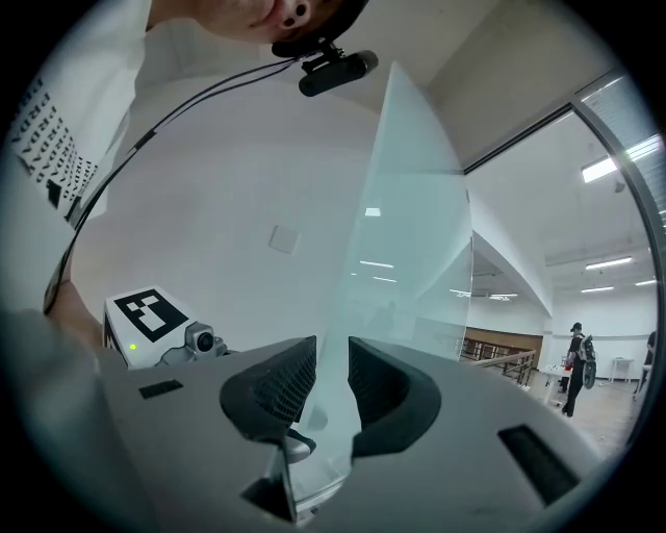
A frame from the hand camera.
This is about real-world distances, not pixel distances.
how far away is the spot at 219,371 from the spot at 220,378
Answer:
0.5 centimeters
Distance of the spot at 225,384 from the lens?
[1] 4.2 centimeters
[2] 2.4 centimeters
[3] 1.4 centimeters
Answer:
1
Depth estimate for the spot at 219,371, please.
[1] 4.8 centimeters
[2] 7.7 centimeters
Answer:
1
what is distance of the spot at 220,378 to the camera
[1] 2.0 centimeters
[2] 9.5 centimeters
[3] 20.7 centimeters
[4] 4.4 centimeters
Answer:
4
